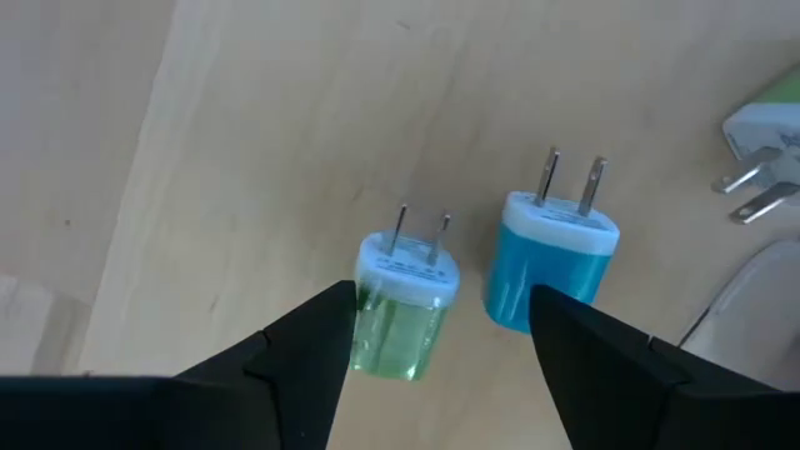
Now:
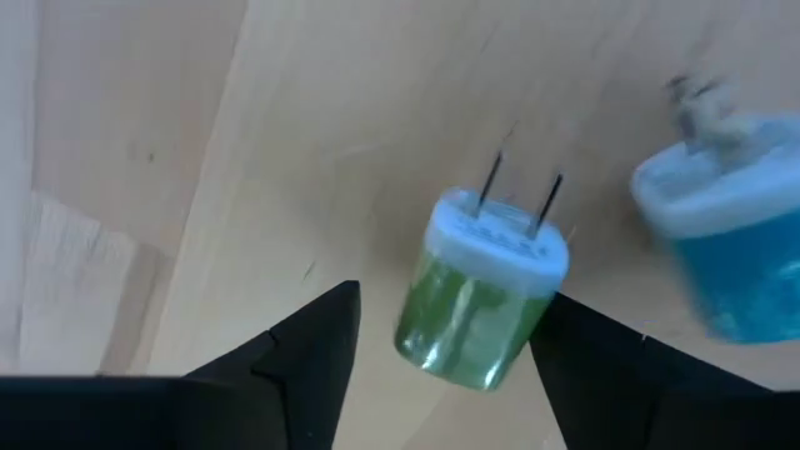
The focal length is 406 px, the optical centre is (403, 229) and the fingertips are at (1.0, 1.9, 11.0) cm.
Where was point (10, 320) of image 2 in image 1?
out of view
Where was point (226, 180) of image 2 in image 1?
[138, 236]
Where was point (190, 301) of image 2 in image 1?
[109, 342]
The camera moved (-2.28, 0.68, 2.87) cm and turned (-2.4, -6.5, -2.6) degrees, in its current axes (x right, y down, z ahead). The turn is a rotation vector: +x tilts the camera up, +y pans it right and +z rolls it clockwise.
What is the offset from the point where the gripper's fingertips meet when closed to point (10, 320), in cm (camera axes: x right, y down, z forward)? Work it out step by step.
Same point in image 1: out of view, so can't triangulate
Depth by eye: about 14.3 cm
Right of the camera: about -14.0 cm
Down from the camera: about 3.3 cm
From the fingertips = (right, down, depth) - fingertips = (-14.0, 3.3, 14.3) - (1.0, 1.9, 11.0) = (-15.0, 1.4, 3.3) cm
If I closed now, would that point be between the fingertips? no
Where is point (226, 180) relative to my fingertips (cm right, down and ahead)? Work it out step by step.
Same point in image 1: (138, 236)
Lens distortion: small
Corrected for the turn = (138, 236) rotated by (2.4, 6.5, 2.6) degrees = (200, 209)
Parallax in y = 209 - 180 = 29 px
Pixels from centre = 209 - 229 = -20 px
Depth = (focal length * move down - pixels from centre * move ahead) / parallax = (406 * 0.68 - (-20) * 2.87) / 29 = (276.08 - (-57.4)) / 29 = 333.48 / 29 = 11.5 cm
Right of the camera = (x - centre x) * depth / focal length = (226 - 403) * 11.5 / 406 = -5.0 cm
Down from the camera = (y - centre y) * depth / focal length = (180 - 229) * 11.5 / 406 = -1.4 cm
From the fingertips = (right, down, depth) - fingertips = (-5.0, -1.4, 11.5) - (1.0, 1.9, 11.0) = (-6.0, -3.3, 0.5) cm
If I closed now, would that point be between the fingertips? no
